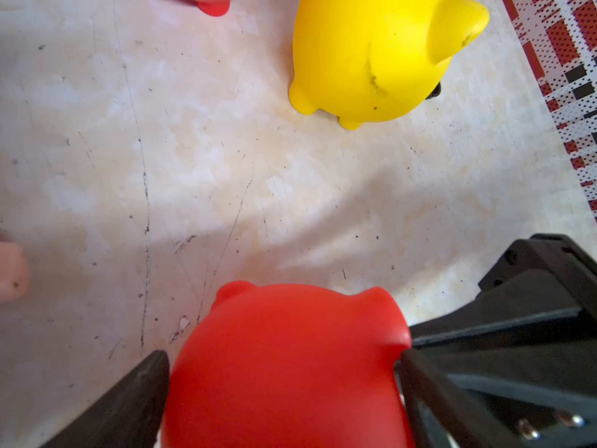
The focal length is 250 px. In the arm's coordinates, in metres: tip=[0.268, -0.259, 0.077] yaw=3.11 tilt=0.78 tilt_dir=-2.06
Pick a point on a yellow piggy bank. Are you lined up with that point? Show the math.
Yellow piggy bank: pixel (374, 50)
Spot straight below the gripper: (282, 364)
Error right in the image: about 0.059 m
Error up in the image: about 0.154 m
Image right, in the arm's axes = (cos(yaw), sin(yaw)) = (cos(3.11), sin(3.11)) = (-1.000, 0.032)
Image up, in the arm's axes = (-sin(yaw), cos(yaw)) = (-0.032, -1.000)
Move = error right * image right + error up * image up = 0.059 * (-1.000, 0.032) + 0.154 * (-0.032, -1.000) = (-0.064, -0.152) m
Target = tip + move = (0.268, -0.259) + (-0.064, -0.152) = (0.204, -0.411) m
Length of the move = sqrt((-0.064)^2 + (-0.152)^2) = 0.165 m
Lined up (within 0.02 m)? 0.165 >= 0.02, so no
